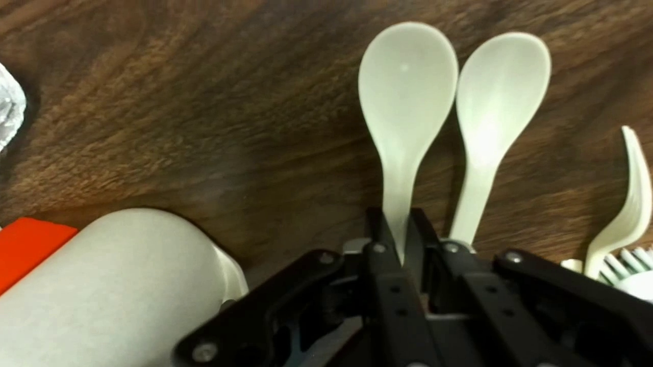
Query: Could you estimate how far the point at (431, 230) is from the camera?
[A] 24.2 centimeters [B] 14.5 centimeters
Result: [B]
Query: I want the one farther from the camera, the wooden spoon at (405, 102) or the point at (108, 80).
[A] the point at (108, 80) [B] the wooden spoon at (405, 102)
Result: [A]
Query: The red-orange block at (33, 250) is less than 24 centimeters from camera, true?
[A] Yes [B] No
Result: [A]
